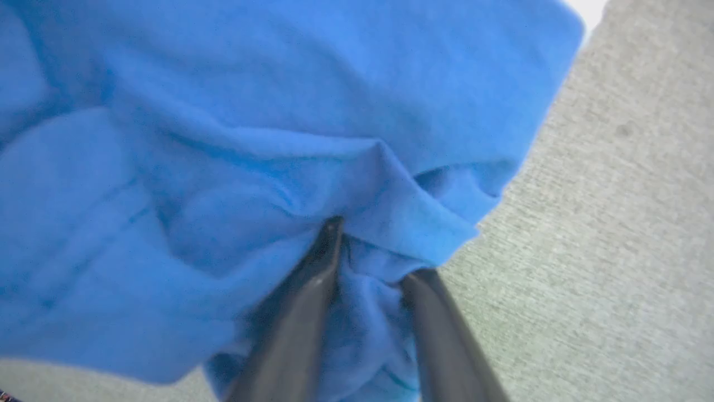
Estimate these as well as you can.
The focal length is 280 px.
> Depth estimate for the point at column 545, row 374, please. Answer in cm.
9.7
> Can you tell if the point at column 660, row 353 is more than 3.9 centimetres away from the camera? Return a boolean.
true
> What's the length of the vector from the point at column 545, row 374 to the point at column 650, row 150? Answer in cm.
8.9
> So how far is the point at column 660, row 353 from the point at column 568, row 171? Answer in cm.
7.9
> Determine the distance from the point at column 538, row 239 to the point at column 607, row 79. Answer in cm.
6.2
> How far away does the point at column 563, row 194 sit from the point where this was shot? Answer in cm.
9.4
